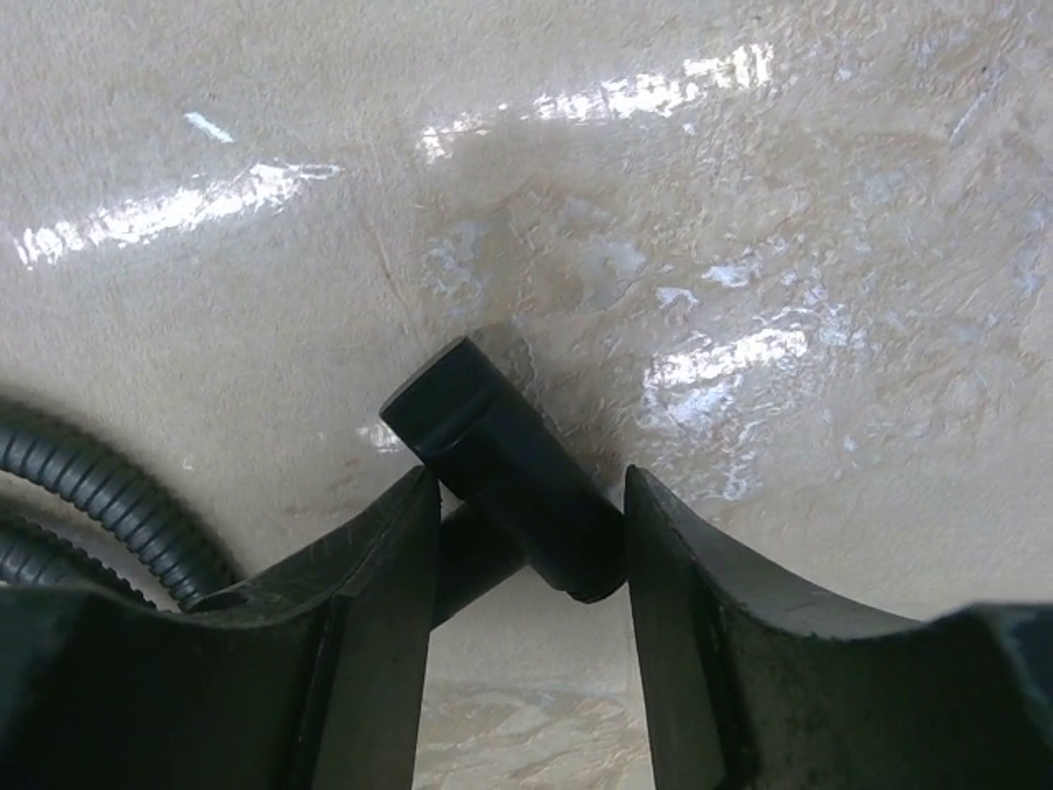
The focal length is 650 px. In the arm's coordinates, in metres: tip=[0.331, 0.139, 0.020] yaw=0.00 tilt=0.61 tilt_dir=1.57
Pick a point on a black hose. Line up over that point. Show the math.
Black hose: at (50, 453)
Spot straight below the gripper: (533, 483)
Offset right in the picture ≈ -0.110 m
Offset up in the picture ≈ 0.008 m
Picture right, in the arm's axes = (cos(yaw), sin(yaw)) = (cos(0.00), sin(0.00)) = (1.000, 0.000)
Picture up, in the arm's axes = (-sin(yaw), cos(yaw)) = (0.000, 1.000)
Move = offset right · picture right + offset up · picture up = -0.110 · (1.000, 0.000) + 0.008 · (0.000, 1.000) = (-0.110, 0.008) m
Target = tip + move = (0.331, 0.139) + (-0.110, 0.008) = (0.221, 0.147) m
Distance to move = √((-0.110)² + 0.008²) = 0.110 m
Lined up already (within 0.02 m)? 0.110 ≥ 0.02, so no
